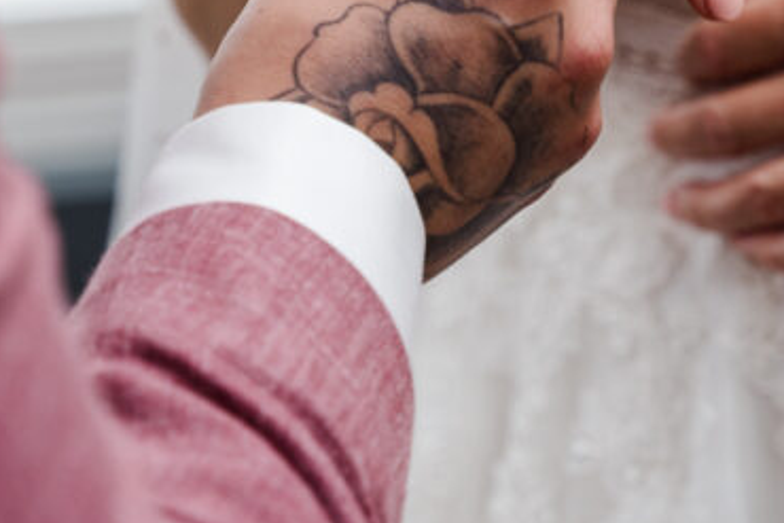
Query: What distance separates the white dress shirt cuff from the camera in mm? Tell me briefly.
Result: In this image, the depth of the white dress shirt cuff is roughly 607 millimeters.
